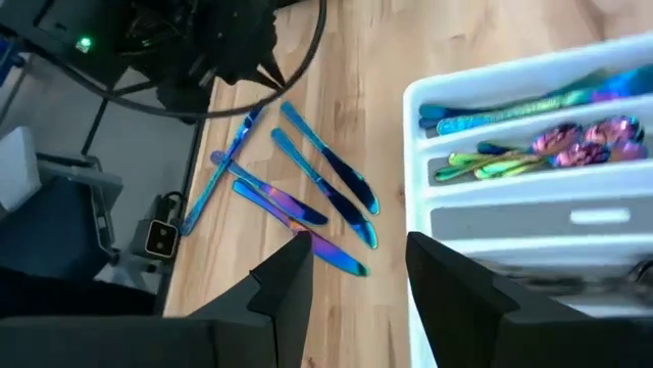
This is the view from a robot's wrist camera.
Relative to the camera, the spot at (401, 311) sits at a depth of 32.2 cm.
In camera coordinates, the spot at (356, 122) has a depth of 43.1 cm.
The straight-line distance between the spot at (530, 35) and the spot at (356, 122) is 22.8 cm.
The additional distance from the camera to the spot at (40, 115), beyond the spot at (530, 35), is 222.3 cm.
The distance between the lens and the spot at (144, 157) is 191.8 cm.
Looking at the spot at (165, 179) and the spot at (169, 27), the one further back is the spot at (165, 179).
